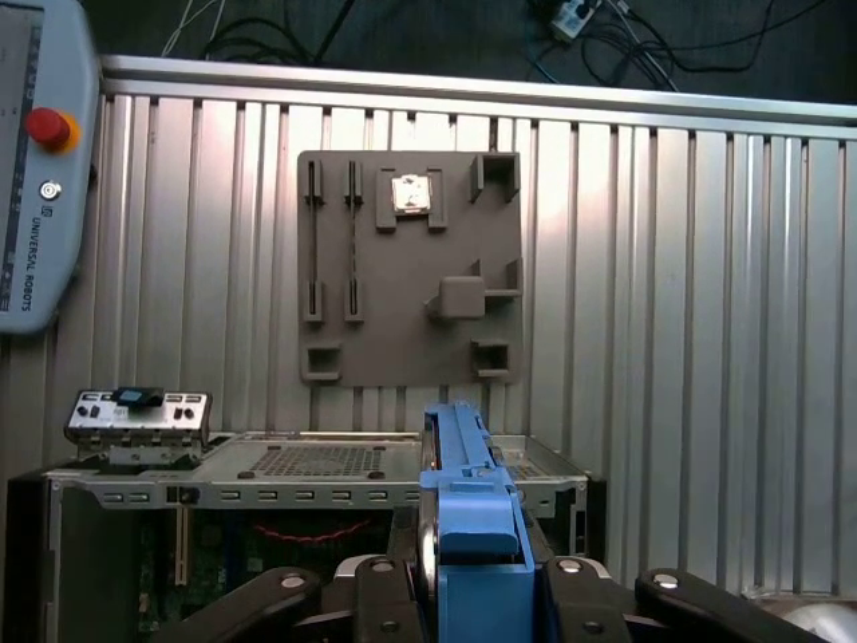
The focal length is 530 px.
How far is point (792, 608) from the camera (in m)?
0.505
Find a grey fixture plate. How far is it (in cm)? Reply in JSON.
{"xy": [403, 268], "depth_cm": 49.0}
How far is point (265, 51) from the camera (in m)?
1.337
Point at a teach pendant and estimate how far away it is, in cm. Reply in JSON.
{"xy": [40, 161], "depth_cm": 44.4}
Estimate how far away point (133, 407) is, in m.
0.354
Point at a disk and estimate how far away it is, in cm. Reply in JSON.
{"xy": [469, 515], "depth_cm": 12.0}
